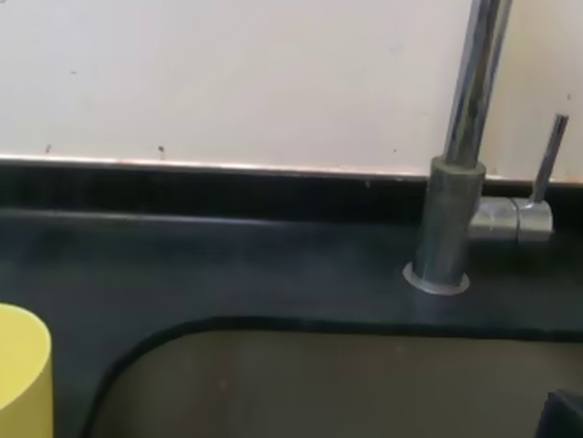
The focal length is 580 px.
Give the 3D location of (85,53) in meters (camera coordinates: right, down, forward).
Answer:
(-0.166, -0.133, 0.453)

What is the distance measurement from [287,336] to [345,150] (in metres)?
0.182

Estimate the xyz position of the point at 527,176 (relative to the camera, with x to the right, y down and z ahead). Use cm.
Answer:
(20.9, -3.7, 52.0)

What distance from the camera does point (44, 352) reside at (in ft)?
0.748

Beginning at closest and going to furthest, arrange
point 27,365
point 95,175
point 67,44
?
point 27,365 → point 67,44 → point 95,175

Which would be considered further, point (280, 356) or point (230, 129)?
point (230, 129)

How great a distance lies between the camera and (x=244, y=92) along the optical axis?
1.540 feet

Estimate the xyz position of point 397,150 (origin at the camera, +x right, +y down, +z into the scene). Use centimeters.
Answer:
(9.0, -5.8, 49.4)

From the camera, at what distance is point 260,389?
366 millimetres

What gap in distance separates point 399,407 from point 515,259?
0.181 meters

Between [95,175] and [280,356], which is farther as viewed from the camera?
[95,175]

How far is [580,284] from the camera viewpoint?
0.452 metres

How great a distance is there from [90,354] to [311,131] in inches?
9.87

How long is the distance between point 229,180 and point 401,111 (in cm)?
15.4

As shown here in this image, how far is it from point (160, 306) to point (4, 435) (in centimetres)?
19.2

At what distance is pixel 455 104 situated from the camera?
383 mm

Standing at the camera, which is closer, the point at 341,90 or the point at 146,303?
the point at 146,303

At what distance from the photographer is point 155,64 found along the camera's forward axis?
458 mm

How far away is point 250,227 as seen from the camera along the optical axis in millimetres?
497

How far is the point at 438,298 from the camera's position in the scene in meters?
0.420

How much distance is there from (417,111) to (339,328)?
0.199 meters

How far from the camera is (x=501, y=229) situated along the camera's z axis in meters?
0.405

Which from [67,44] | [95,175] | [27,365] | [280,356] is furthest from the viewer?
[95,175]
